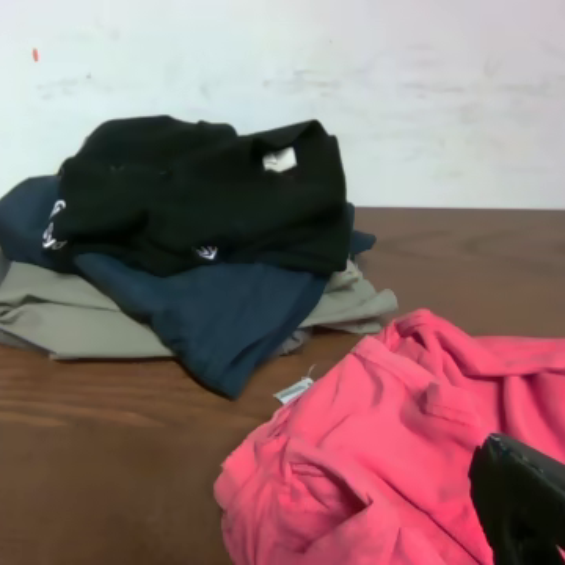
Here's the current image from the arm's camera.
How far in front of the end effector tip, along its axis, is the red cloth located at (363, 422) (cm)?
14 cm forward.
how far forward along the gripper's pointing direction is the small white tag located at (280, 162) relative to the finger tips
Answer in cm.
35 cm from the fingertips.
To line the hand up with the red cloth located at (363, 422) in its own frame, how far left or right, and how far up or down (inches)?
The sideways and vertical offset from the gripper's axis to the red cloth located at (363, 422) is 3 in right and 4 in down.
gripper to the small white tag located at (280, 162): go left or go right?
That's right.
